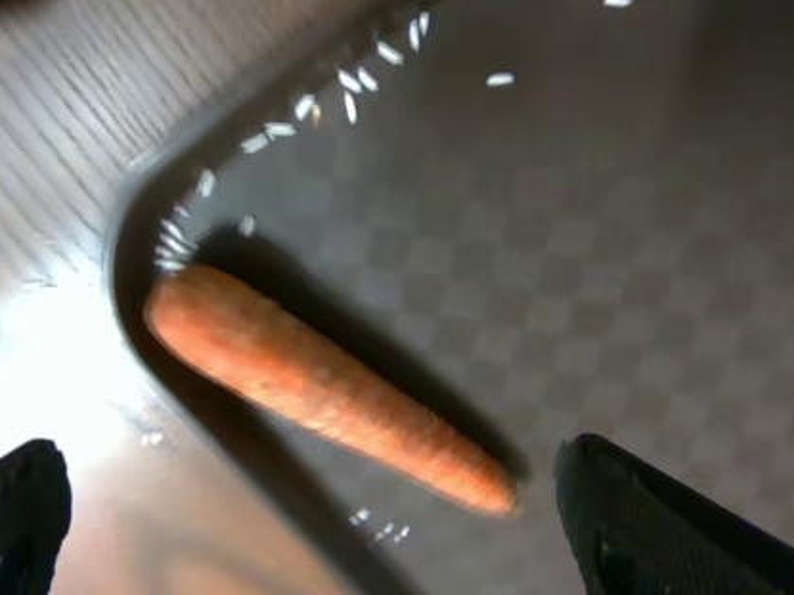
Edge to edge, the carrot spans 2.4 centimetres.
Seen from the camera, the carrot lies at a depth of 17.0 centimetres.
